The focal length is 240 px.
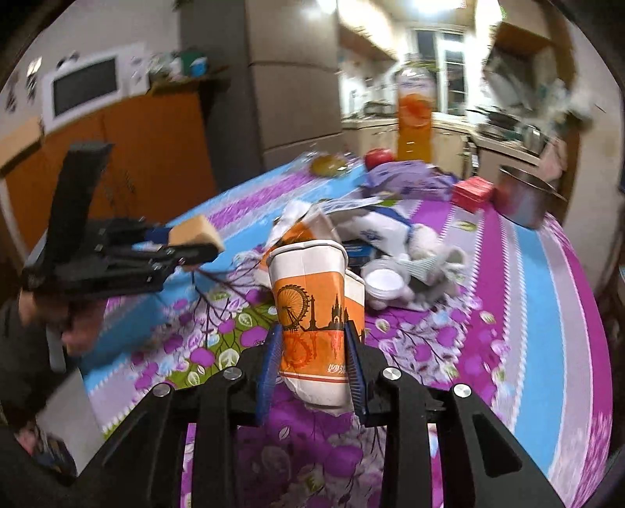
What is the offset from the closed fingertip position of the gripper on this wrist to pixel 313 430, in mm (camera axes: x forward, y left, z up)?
(9, 0, -76)

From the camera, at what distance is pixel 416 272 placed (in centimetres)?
19.6

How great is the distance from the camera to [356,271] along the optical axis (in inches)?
10.08

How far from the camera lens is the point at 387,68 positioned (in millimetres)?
2317

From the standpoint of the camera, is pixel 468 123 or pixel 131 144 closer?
pixel 131 144

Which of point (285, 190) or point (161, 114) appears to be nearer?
point (285, 190)

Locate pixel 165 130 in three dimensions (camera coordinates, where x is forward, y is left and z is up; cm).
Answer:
(64.3, 53.0, 49.3)

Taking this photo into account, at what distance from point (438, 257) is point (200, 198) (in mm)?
944

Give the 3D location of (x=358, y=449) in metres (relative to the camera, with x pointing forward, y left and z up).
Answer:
(0.123, -0.031, -0.122)

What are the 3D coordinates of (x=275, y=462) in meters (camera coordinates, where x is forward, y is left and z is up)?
(0.119, 0.025, -0.131)

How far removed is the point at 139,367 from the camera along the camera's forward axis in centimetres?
17.8

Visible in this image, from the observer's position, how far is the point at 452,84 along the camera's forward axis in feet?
6.967

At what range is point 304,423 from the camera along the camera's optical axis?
142 mm

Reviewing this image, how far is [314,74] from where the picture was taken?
31.69 inches

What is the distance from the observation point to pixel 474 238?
303 millimetres

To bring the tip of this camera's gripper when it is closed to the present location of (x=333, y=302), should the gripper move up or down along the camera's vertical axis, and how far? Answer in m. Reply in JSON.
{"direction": "up", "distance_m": 0.019}

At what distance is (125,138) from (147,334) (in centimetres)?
73.0

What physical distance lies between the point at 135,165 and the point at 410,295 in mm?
879

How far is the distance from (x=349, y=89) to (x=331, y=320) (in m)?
2.882

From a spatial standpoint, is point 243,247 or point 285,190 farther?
point 285,190

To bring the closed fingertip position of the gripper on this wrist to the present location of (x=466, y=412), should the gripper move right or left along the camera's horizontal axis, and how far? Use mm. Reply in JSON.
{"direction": "right", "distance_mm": 46}

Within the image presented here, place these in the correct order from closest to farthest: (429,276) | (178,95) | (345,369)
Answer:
(345,369) → (429,276) → (178,95)

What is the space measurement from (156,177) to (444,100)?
136.82 inches

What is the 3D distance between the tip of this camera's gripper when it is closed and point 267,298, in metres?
0.126

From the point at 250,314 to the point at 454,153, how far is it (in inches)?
116.40

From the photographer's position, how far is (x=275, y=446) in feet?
0.423

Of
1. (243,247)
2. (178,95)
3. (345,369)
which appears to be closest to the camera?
(345,369)
